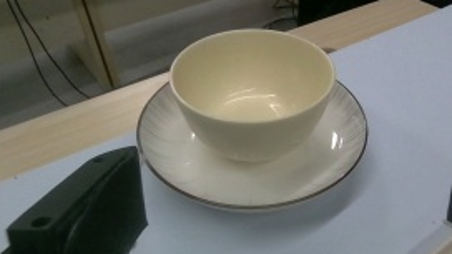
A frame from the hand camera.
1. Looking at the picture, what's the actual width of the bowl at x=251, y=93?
About 11.9 centimetres
